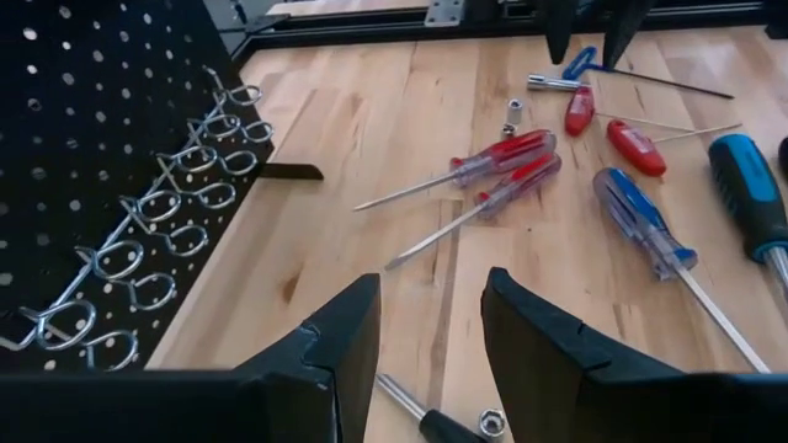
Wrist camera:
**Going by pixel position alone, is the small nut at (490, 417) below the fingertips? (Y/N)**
Y.

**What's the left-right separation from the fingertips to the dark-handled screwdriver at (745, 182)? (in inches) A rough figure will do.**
Roughly 10 inches to the right.

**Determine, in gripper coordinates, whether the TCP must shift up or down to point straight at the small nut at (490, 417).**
Shift down.

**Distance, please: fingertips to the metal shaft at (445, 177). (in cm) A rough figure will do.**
29 centimeters away.

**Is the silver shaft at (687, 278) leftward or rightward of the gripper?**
Easy: right.

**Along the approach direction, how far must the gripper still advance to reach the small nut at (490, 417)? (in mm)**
Around 88 millimeters to go.

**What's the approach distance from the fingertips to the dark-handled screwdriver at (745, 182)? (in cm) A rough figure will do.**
That'd be 20 centimeters.

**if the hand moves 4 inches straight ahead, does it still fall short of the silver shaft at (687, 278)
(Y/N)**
Y

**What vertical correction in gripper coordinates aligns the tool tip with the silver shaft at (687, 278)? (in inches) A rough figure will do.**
You'd move 3 inches down.

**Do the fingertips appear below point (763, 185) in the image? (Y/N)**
Y.

